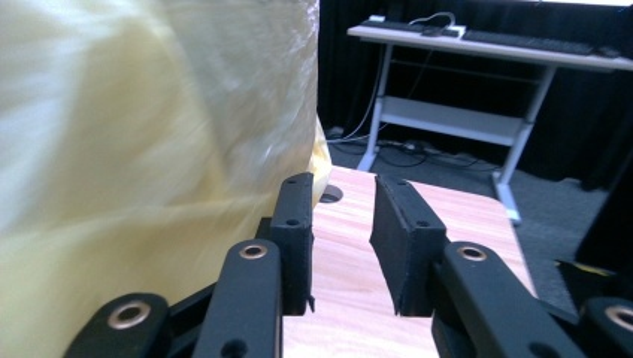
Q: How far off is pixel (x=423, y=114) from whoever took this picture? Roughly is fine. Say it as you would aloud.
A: one hundred seventy-four centimetres
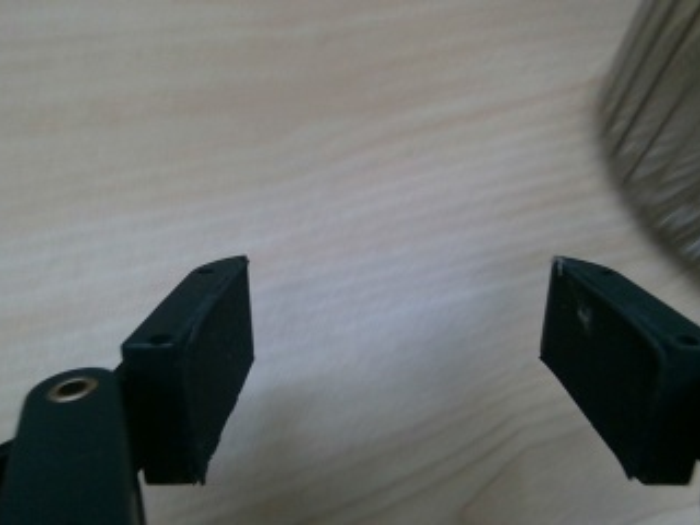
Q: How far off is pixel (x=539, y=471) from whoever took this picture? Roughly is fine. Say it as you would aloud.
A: eleven centimetres
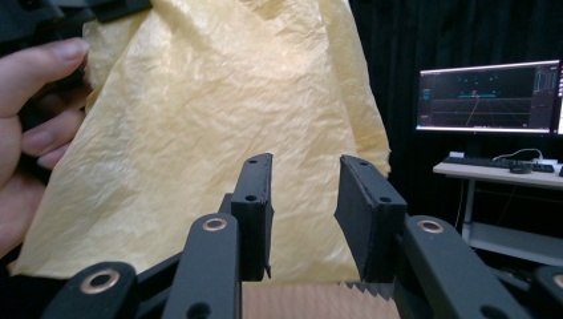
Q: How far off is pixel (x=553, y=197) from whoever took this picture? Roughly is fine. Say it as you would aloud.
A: one hundred forty-five centimetres
